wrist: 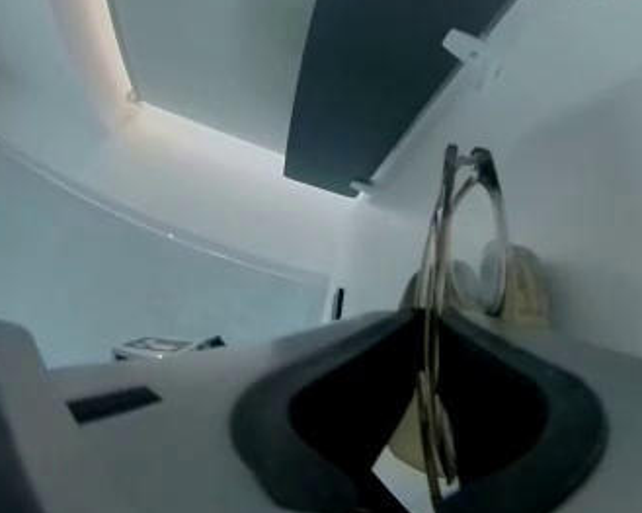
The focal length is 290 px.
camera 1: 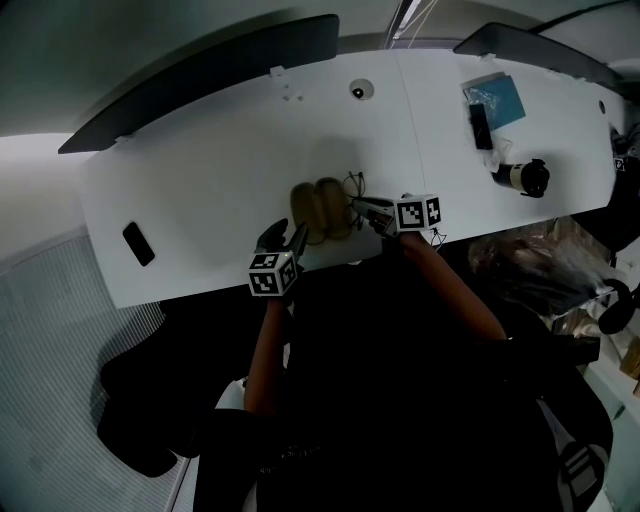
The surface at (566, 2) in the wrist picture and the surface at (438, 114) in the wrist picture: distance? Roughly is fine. 0.29 meters
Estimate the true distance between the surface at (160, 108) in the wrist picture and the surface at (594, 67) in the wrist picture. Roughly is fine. 1.33 meters
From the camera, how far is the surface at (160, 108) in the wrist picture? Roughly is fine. 1.07 meters
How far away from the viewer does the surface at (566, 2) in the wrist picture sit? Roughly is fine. 0.14 meters
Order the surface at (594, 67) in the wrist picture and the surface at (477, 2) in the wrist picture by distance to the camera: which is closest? the surface at (594, 67) in the wrist picture
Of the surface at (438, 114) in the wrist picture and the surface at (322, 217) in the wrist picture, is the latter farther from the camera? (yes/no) yes
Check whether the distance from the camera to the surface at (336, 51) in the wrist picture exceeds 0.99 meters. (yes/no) no
